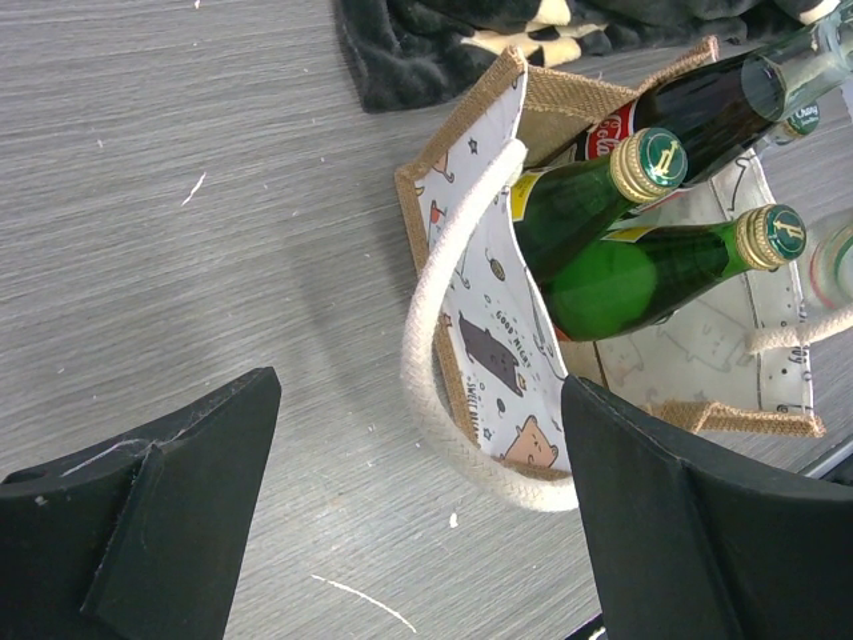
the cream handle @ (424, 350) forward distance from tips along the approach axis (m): 0.010
